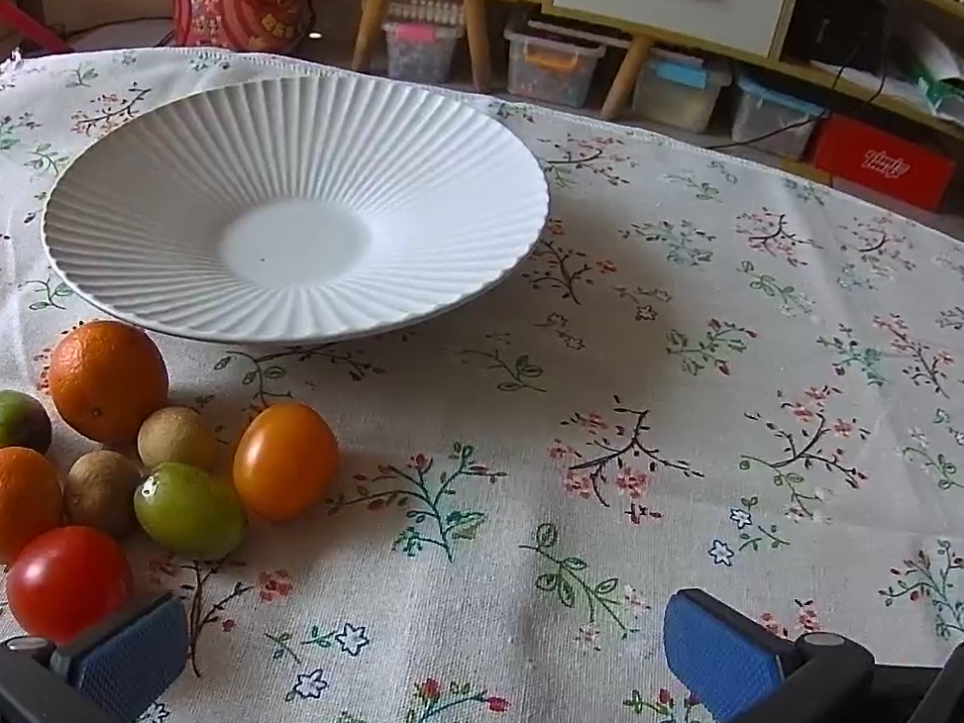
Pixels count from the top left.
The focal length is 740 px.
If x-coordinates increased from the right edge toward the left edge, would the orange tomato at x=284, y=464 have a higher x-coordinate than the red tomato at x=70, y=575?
no
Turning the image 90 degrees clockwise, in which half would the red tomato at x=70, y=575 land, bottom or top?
top
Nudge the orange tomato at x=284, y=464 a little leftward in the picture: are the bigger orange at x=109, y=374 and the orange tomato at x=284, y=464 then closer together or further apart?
closer together
